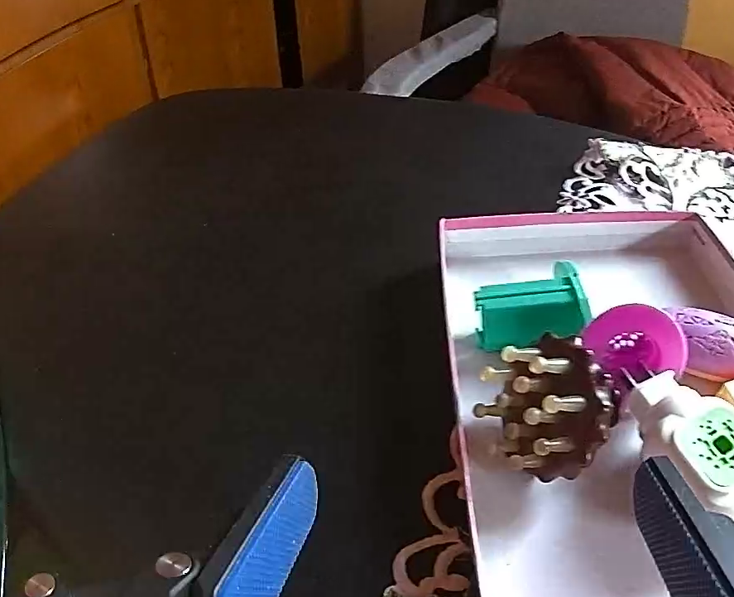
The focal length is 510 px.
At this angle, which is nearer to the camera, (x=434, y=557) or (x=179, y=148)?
(x=434, y=557)

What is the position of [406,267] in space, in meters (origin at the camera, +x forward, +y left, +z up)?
(0.340, -0.026, 0.020)

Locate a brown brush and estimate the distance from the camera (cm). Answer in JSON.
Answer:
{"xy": [547, 414], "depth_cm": 18.7}

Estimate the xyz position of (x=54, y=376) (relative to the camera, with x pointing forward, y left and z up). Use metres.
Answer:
(0.318, 0.232, -0.051)

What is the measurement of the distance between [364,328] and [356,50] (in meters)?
1.292

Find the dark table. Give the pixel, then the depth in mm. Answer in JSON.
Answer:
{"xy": [220, 257], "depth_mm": 380}

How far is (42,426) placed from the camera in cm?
28.7

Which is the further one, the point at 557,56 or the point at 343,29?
the point at 343,29

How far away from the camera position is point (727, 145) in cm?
51.3

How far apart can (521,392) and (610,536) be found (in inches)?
3.04

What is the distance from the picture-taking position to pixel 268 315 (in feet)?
1.070

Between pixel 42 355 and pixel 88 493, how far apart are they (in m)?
0.142

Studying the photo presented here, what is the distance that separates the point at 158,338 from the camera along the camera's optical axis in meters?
0.326

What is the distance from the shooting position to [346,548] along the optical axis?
0.206 metres

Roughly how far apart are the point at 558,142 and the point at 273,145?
0.288 m

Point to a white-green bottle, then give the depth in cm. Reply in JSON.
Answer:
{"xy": [708, 447], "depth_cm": 16.4}

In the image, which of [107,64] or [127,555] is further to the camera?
[107,64]

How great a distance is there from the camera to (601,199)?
372 mm

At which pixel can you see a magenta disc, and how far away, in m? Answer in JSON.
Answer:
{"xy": [634, 339], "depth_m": 0.219}

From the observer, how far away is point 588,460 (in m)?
0.183

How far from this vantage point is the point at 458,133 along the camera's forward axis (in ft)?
1.587
